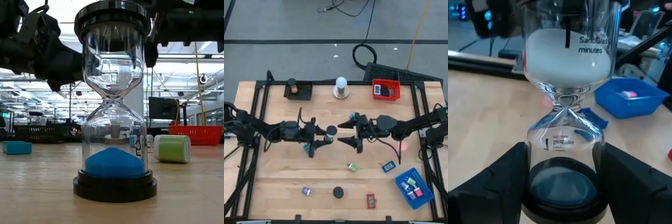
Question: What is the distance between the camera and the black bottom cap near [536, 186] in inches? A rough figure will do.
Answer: 3

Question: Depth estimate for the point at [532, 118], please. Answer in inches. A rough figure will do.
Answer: 16

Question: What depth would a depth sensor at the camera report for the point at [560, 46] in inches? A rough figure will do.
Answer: 3

